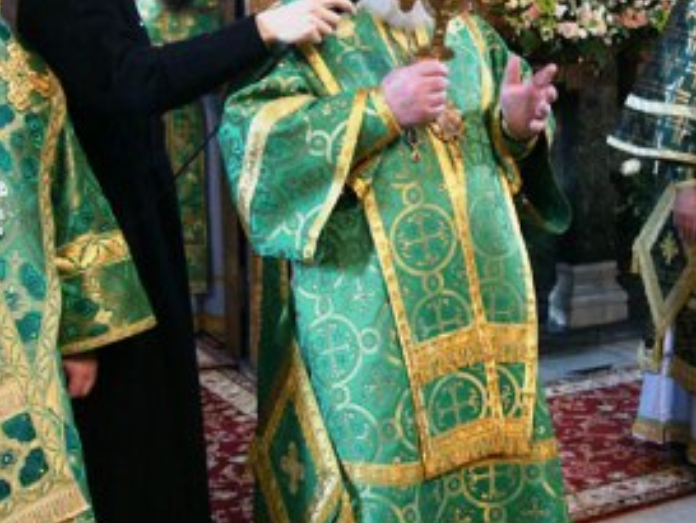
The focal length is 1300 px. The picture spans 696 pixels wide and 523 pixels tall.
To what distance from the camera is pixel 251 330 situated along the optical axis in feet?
22.2

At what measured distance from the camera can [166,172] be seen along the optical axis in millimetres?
3418

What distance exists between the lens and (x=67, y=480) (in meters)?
2.84

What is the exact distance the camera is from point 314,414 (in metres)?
3.02

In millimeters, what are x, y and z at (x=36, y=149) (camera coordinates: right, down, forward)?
(-682, -251, 2950)

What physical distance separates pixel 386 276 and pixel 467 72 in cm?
55

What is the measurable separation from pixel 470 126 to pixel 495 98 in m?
0.12

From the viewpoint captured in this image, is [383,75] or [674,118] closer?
[383,75]

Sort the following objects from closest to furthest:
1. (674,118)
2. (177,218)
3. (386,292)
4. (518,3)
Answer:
(386,292)
(177,218)
(674,118)
(518,3)

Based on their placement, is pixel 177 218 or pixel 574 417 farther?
pixel 574 417

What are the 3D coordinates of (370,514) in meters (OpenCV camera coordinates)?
(0.05, 0.55, 2.91)

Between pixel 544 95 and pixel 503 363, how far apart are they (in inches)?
24.9

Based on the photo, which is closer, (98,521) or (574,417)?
(98,521)

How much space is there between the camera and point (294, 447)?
10.3ft

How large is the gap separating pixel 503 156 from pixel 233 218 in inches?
148

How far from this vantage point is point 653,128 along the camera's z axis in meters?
4.76

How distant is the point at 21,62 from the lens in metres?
2.98

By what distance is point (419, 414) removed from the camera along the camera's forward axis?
293cm

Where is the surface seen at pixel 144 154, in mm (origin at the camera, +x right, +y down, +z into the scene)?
(-508, -271, 3321)

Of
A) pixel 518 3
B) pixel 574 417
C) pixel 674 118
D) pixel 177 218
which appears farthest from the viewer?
pixel 518 3

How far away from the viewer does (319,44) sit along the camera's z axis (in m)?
3.02

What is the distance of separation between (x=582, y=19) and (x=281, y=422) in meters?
4.18

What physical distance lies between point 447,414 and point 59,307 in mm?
881
